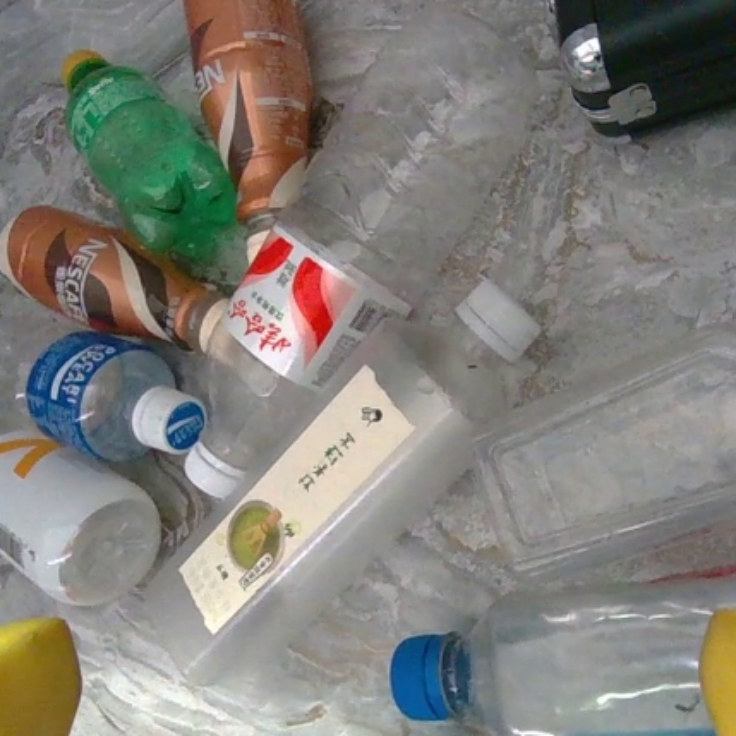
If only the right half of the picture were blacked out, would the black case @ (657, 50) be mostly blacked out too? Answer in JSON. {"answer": "yes"}
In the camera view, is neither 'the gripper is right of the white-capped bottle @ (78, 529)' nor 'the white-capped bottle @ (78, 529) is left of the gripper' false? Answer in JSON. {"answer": "yes"}
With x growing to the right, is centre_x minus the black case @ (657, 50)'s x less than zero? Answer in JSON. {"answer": "yes"}
